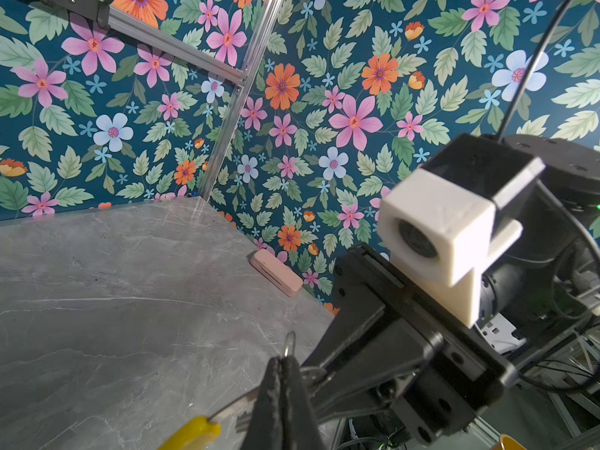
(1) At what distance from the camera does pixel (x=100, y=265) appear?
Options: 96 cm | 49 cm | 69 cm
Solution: 49 cm
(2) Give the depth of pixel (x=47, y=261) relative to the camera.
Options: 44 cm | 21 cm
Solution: 44 cm
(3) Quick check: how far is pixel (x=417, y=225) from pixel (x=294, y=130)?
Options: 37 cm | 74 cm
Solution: 74 cm
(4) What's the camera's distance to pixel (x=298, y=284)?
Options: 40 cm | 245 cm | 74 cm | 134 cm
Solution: 74 cm
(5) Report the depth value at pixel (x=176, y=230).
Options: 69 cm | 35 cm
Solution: 69 cm
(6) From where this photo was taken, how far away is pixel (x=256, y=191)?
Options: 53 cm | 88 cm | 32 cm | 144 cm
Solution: 88 cm
